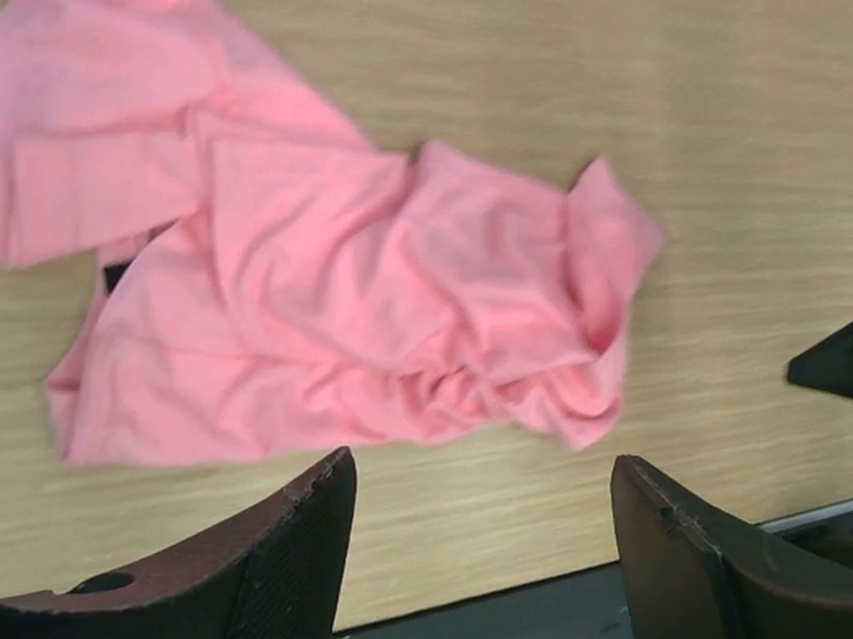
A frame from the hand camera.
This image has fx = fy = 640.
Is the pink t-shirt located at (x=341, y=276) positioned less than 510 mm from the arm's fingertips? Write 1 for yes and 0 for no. 1
